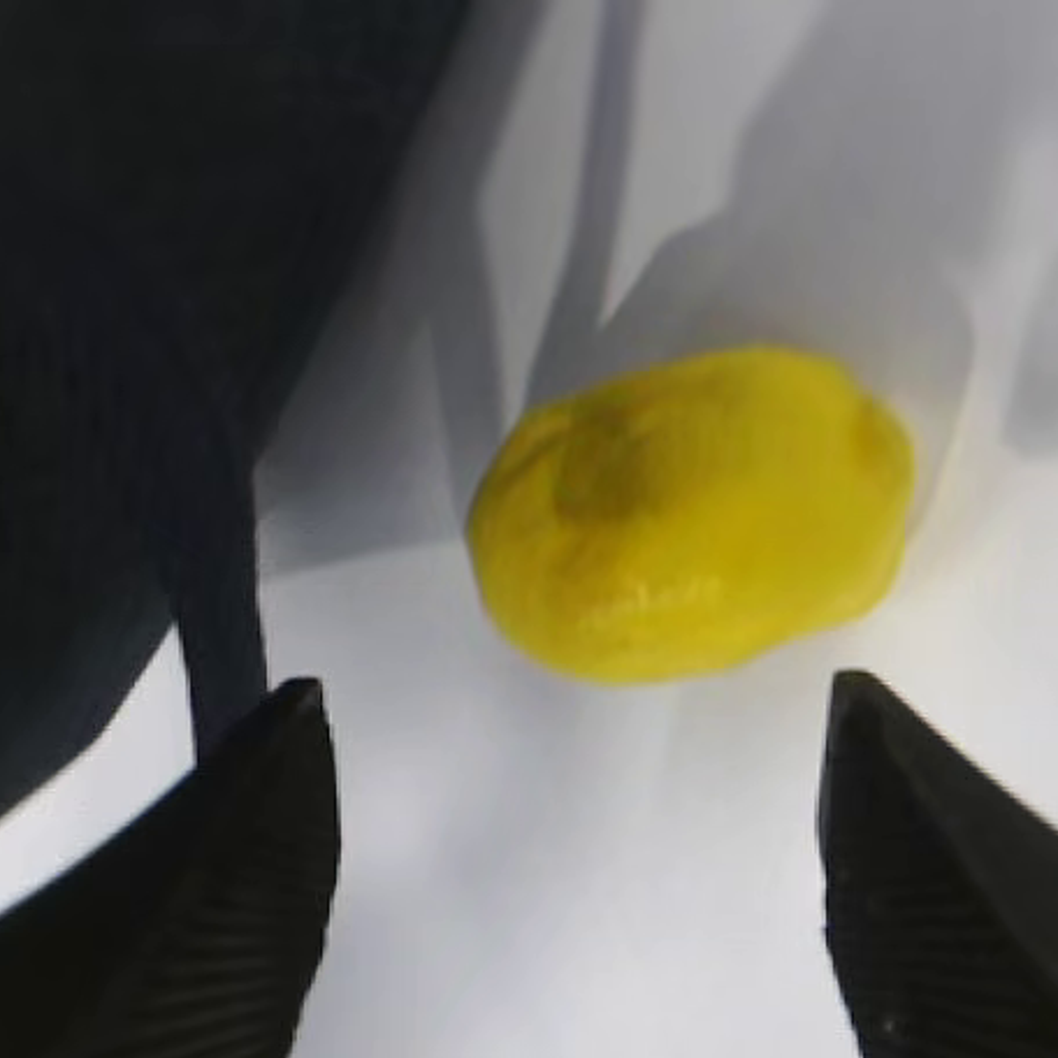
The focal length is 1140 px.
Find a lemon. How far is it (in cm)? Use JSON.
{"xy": [685, 516], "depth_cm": 15.7}
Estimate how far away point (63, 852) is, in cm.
33.4
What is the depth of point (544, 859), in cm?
22.3
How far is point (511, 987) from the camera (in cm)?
23.1
